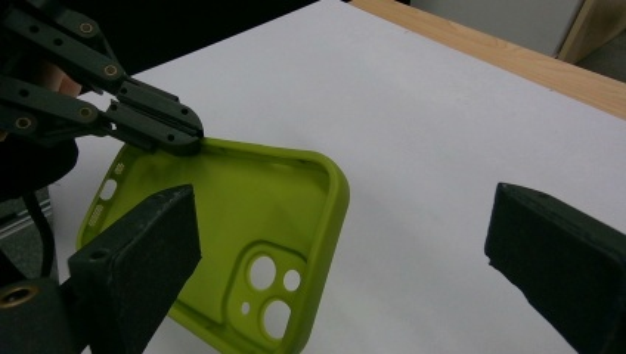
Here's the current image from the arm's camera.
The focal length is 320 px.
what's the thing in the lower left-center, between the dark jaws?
It's a green phone case with camera cutouts, seen from the open inner side.

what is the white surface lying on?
a wood-coloured tabletop

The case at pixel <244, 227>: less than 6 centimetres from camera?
No.

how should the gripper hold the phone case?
Pinch it gently by a raised side edge so it doesn't bend or slip.

